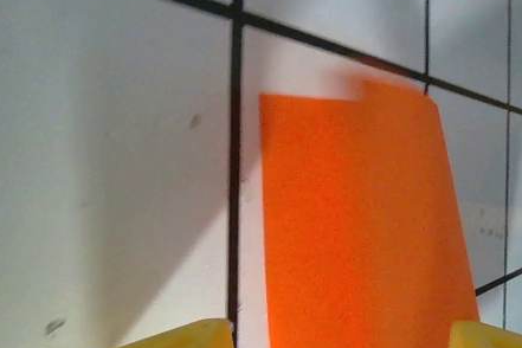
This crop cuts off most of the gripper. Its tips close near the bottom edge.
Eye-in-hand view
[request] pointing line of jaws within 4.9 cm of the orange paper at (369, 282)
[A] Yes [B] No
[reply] A
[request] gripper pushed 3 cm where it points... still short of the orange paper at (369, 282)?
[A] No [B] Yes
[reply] B
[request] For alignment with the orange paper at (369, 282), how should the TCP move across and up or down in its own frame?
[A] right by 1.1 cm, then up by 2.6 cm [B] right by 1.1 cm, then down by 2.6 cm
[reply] B
